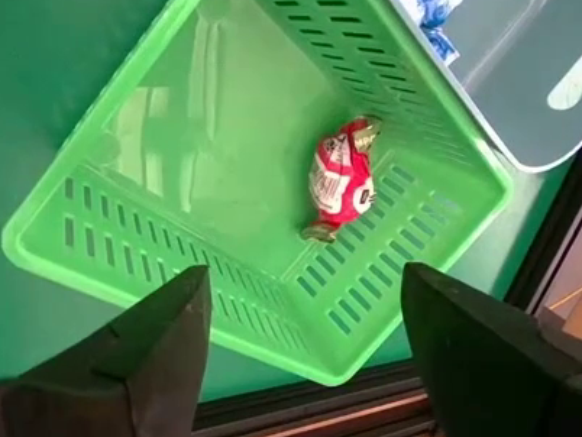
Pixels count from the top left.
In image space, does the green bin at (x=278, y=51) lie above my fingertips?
yes
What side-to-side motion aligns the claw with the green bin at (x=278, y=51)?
left 0.4 centimeters
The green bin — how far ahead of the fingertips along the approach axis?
around 9.3 centimeters
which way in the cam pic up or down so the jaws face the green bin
up
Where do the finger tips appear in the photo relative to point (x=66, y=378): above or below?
above
